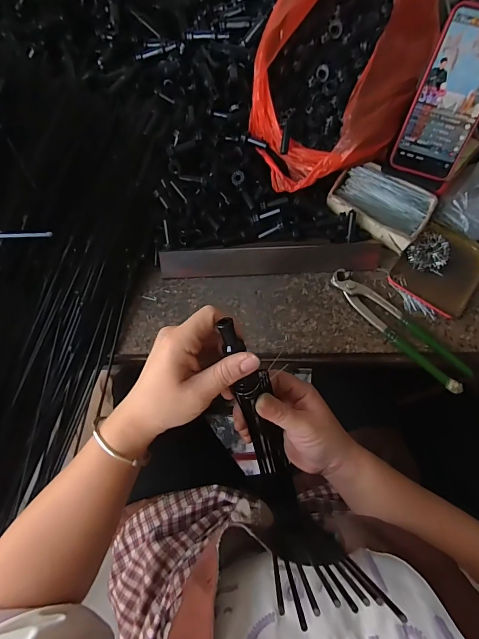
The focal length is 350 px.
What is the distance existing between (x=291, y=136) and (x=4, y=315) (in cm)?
40.3

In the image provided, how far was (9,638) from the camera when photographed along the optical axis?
0.748 ft

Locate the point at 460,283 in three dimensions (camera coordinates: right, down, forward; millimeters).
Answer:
(291, -47, 462)

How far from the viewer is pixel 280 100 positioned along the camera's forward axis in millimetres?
457

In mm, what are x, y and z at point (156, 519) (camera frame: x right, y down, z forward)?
(-116, 281, 495)

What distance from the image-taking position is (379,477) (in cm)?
31.6

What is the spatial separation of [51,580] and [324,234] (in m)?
0.45

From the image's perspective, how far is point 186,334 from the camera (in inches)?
10.47

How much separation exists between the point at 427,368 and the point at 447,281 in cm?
12.5

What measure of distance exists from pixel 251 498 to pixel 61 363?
307 millimetres

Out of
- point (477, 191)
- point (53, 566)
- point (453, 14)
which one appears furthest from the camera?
point (477, 191)

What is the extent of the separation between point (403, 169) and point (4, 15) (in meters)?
0.66

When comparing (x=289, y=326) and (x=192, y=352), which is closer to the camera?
(x=192, y=352)

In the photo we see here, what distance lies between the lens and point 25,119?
41.0 cm

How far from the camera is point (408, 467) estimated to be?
1.920ft

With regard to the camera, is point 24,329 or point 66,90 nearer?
point 24,329

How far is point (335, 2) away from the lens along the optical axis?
1.466ft

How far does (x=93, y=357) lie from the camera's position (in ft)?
1.39

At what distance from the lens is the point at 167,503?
1.631 ft

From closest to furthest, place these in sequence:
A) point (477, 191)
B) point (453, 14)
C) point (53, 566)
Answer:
point (53, 566), point (453, 14), point (477, 191)

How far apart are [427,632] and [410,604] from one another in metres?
0.02

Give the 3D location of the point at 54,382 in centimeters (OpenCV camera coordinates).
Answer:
(-21.1, 7.2, 40.5)

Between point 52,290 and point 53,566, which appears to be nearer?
point 53,566
